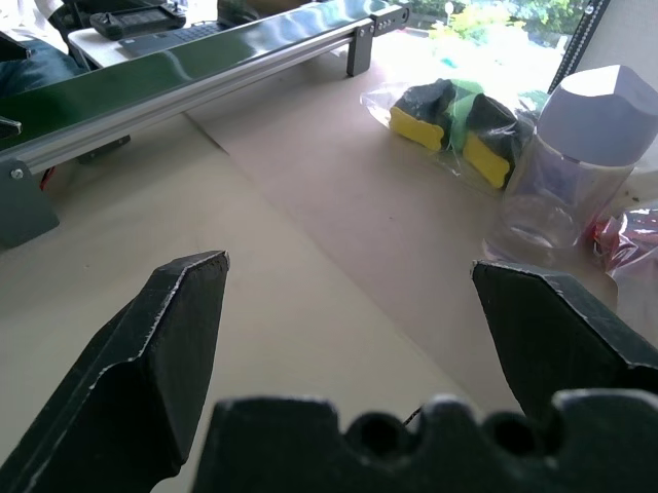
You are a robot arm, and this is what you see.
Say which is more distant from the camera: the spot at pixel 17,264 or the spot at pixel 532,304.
The spot at pixel 17,264
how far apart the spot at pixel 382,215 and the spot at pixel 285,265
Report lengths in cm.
9.7 centimeters
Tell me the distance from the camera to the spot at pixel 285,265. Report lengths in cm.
29.1 centimeters
